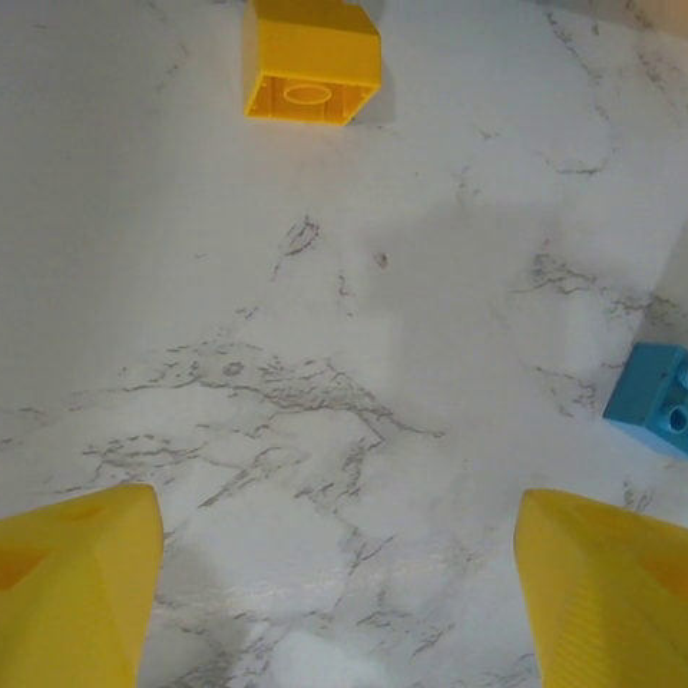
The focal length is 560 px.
Explaining to a person looking back at the camera: is the yellow lego seen at 311,50 on their right or left relative to the blue brick seen at 671,400?
Answer: Right
Which piece, right or left, would the yellow lego seen at 311,50 land in if the picture were sliced top to bottom at a point between the yellow lego seen at 311,50 and the blue brick seen at 671,400?
Answer: Left
